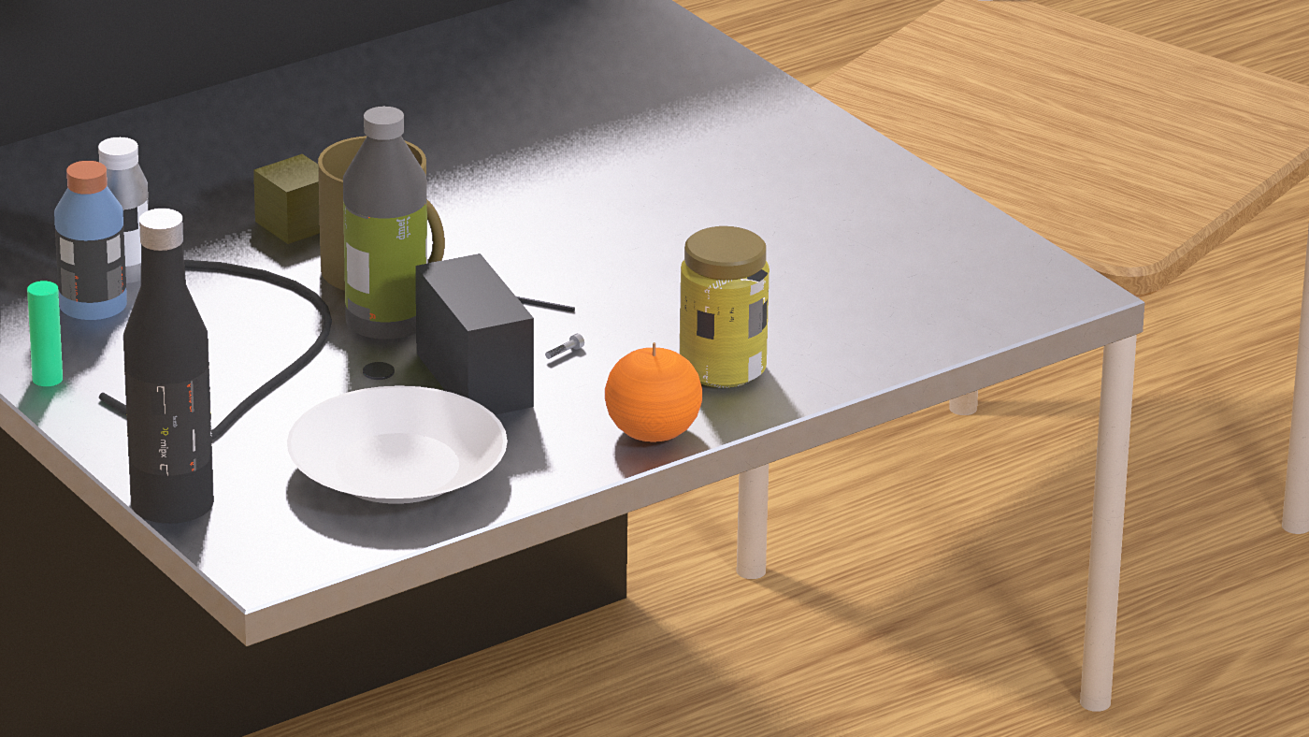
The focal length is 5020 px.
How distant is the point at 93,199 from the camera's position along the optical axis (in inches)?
149.61

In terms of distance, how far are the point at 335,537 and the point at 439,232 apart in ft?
1.160

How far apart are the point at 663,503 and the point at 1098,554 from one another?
54.8 centimetres

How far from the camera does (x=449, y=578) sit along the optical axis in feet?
15.035

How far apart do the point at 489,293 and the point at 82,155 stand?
50.0 centimetres

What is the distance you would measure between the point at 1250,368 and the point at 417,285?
156.6cm

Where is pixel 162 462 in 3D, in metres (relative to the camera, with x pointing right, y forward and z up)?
(-0.349, 3.560, -0.067)

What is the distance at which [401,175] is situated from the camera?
3.762 meters

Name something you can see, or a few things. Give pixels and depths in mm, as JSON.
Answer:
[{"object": "block", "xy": [288, 198], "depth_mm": 3929}, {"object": "plate", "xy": [396, 442], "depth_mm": 3679}]

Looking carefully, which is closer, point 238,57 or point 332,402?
point 332,402

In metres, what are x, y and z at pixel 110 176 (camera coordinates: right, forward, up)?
(-0.417, 3.850, 0.147)

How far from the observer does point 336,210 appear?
385.4 cm

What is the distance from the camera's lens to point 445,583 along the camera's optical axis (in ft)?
15.035

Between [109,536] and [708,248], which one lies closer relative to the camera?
[708,248]

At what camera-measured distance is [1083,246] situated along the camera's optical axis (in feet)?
14.357

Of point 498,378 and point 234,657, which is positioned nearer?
point 498,378

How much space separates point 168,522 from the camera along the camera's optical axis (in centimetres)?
358.4

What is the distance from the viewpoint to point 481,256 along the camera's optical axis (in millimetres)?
3777
